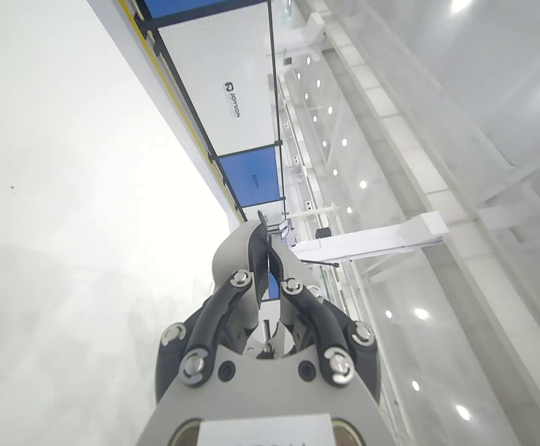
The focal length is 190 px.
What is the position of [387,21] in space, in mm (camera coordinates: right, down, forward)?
(2264, -3773, 3451)

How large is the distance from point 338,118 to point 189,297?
5.288 metres

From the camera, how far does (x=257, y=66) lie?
4.723 feet

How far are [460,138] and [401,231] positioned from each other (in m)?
1.447

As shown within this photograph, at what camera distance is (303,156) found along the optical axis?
522.2 cm

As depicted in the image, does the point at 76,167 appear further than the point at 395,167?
No

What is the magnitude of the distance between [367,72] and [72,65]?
5226 mm

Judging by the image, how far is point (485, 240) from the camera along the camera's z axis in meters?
2.423

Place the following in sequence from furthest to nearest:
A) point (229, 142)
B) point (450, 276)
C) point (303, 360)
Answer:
point (450, 276) → point (229, 142) → point (303, 360)

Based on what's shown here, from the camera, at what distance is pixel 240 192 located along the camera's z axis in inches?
99.73

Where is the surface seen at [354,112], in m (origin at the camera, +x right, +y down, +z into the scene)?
(2.004, -2.527, 4.134)

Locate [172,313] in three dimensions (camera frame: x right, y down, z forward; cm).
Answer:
(-15.6, 14.9, 32.1)

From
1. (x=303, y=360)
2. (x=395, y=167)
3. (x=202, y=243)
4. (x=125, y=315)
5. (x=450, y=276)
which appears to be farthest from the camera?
(x=395, y=167)

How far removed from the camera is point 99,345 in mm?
193

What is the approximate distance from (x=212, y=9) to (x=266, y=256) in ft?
5.848

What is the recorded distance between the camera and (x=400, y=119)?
3.388 m

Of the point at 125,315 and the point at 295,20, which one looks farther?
the point at 295,20

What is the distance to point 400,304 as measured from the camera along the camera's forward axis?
3.616 m

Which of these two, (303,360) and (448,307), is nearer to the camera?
(303,360)

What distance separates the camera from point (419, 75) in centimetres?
303.3

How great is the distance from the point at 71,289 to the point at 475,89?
4040 mm

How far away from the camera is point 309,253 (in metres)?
3.282

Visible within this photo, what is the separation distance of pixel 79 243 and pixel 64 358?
100 millimetres
